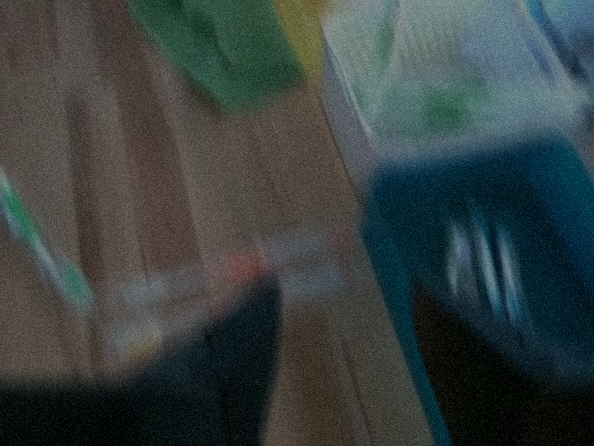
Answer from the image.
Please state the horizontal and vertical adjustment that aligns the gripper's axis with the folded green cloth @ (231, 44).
9.4 centimeters to the left, then 8.1 centimeters up
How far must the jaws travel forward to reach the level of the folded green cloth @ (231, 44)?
~33.5 centimeters
